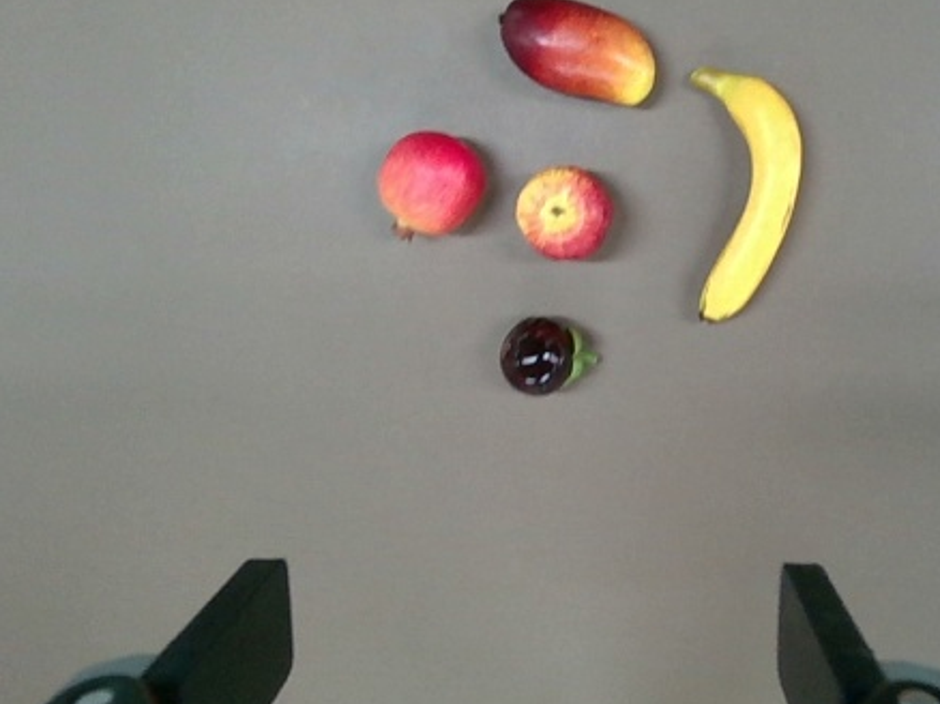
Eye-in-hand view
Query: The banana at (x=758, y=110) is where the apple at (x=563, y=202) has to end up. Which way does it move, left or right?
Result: Right
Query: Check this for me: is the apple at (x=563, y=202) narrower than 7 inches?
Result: Yes
